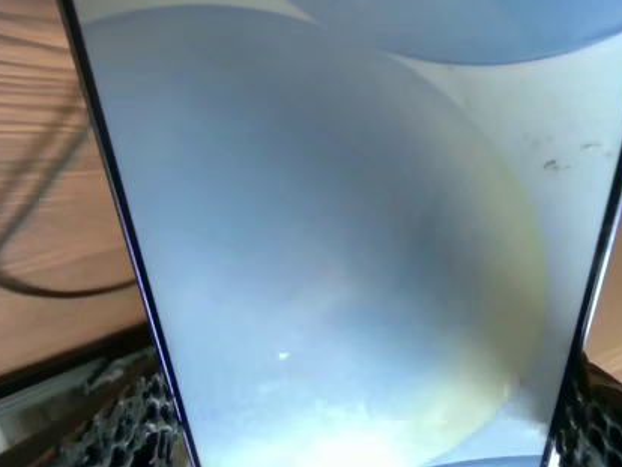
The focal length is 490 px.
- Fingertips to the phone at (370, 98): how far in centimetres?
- 5.7 cm from the fingertips.
